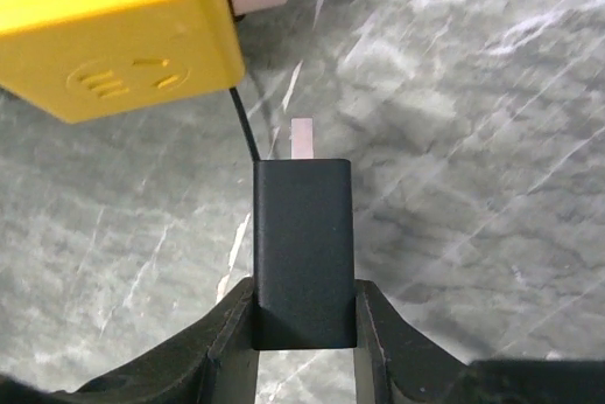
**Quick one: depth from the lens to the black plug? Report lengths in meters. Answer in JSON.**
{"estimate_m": 0.136}

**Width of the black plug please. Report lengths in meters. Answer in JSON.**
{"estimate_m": 0.026}

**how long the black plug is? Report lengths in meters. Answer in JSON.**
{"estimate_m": 0.051}

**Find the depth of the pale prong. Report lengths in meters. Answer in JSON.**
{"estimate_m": 0.149}

